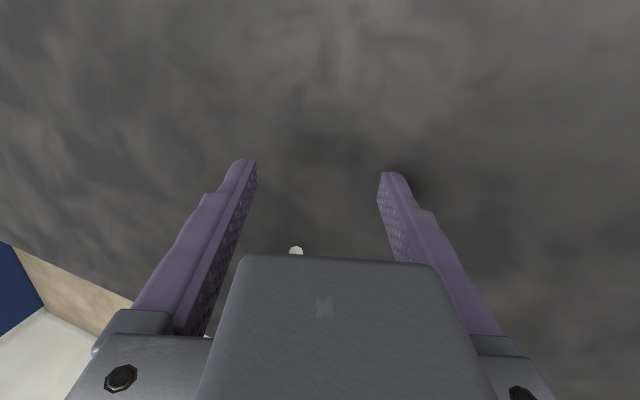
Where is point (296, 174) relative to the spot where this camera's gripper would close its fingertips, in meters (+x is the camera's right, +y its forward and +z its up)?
(-0.013, 0.023, 0.005)

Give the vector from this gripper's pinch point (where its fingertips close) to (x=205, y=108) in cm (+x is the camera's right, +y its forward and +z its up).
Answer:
(-6.6, 2.4, 4.4)

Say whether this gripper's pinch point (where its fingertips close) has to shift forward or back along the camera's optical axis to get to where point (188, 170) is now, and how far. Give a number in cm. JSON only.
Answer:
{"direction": "forward", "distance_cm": 5.5}

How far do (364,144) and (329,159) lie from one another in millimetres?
22

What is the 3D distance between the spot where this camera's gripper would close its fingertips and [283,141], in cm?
3.4

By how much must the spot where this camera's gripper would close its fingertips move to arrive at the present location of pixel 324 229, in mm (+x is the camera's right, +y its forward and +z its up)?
(4, 36, -28)

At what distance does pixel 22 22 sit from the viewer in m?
0.213

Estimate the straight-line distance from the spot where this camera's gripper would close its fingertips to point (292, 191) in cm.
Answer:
3.4

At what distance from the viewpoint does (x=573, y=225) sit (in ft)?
0.487

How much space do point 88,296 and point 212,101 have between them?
3.032 metres

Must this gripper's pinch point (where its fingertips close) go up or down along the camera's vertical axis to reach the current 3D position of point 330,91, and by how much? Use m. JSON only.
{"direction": "up", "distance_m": 0.043}

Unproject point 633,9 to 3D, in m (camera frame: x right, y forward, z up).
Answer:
(0.103, 0.108, 0.063)

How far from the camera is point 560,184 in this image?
142 mm

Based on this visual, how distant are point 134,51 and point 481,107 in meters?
0.190

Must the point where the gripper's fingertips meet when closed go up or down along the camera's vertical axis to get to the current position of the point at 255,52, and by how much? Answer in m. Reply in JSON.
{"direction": "up", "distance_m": 0.064}

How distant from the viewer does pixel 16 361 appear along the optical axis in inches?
105.63

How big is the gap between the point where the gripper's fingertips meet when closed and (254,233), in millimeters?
83

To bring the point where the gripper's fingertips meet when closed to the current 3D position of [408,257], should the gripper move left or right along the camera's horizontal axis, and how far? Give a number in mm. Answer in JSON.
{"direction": "right", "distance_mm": 31}

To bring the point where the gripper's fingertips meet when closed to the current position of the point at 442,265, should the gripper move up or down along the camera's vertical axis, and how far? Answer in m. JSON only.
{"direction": "down", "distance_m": 0.030}

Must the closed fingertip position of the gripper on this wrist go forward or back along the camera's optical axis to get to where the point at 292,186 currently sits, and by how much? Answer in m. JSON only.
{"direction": "forward", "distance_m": 0.028}
